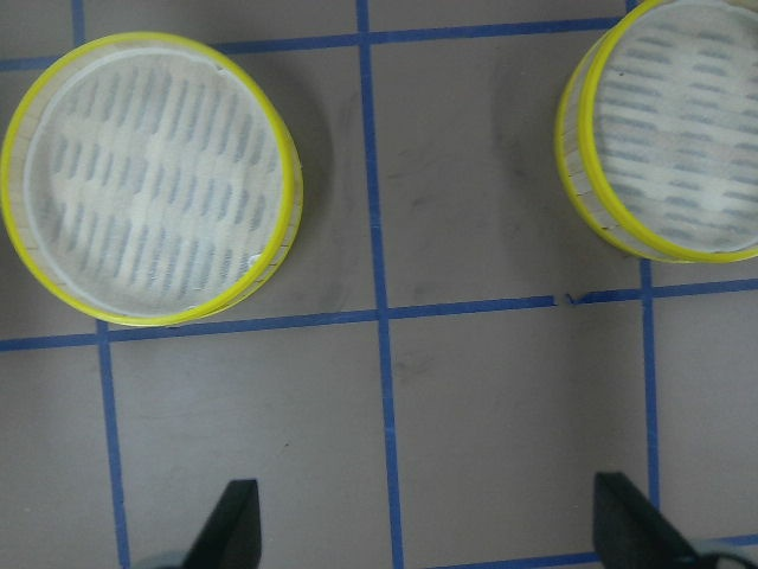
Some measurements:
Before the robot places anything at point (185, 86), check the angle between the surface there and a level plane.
approximately 11°
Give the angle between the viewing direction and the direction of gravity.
approximately 4°
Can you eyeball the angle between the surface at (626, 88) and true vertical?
approximately 90°
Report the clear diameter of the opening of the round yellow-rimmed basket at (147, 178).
approximately 21 cm
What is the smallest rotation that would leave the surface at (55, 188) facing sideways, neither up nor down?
approximately 74°
